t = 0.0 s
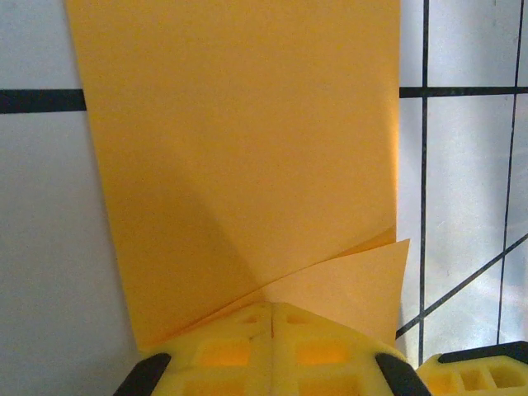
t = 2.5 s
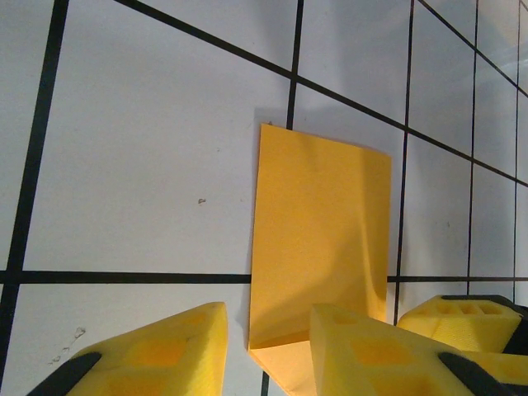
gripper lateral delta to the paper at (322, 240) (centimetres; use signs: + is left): -2.9
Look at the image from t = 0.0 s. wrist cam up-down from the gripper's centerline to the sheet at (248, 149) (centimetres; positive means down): -4.7
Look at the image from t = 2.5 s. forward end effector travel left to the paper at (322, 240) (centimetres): 7.5
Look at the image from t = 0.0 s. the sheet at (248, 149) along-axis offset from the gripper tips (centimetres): 1.3
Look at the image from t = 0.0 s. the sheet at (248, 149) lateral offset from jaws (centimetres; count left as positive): 0.5
